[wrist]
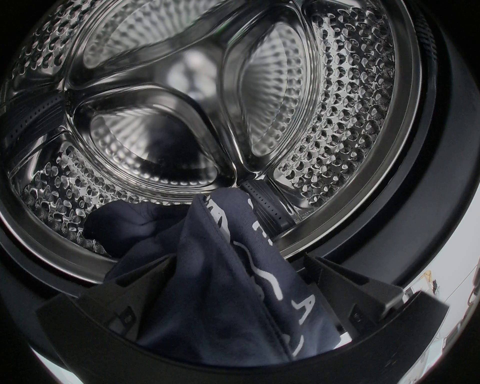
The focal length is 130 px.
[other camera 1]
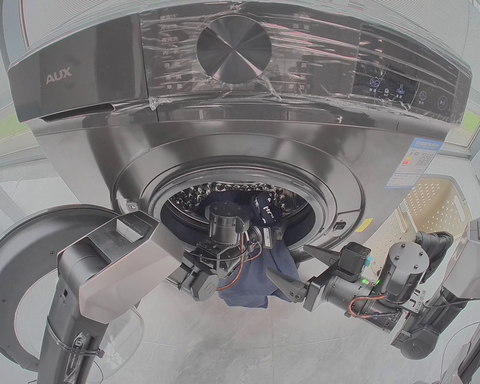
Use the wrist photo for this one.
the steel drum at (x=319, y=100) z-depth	0.183 m.
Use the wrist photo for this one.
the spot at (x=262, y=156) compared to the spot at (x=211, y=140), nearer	The spot at (x=211, y=140).
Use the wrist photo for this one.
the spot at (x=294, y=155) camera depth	0.241 m.
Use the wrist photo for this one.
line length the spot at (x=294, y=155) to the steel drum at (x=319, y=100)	0.117 m.
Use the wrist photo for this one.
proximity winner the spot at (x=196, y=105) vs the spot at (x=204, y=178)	The spot at (x=196, y=105).
